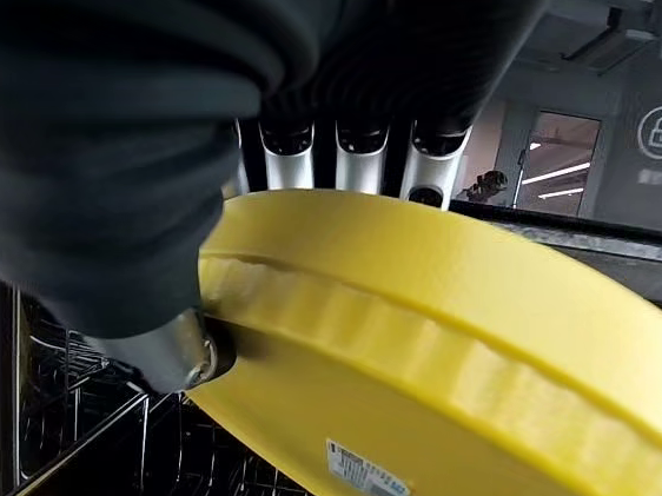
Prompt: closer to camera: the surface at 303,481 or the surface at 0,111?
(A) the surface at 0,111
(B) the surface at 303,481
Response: A

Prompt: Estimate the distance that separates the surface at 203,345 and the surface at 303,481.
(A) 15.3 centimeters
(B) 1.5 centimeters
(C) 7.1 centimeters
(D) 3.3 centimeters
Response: A

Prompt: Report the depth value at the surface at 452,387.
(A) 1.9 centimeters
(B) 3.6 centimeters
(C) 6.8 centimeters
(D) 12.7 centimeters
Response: C

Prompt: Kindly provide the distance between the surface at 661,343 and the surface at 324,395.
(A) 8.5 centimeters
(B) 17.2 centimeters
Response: A

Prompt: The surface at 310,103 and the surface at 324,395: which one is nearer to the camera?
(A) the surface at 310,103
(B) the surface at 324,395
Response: A

